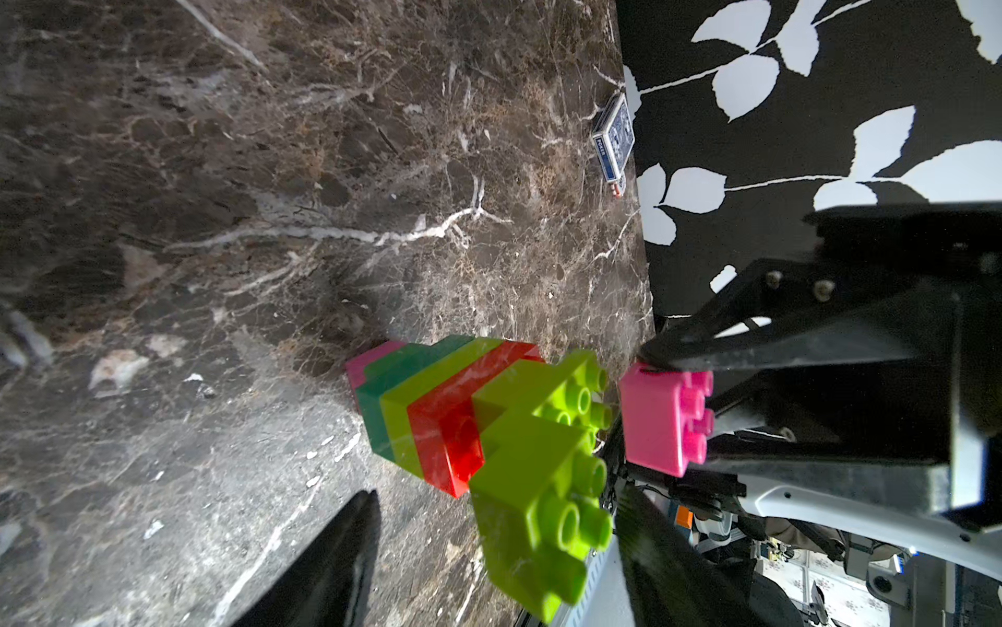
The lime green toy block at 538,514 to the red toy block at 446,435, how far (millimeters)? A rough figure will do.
51 mm
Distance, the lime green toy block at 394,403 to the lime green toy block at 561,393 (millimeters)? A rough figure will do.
65 mm
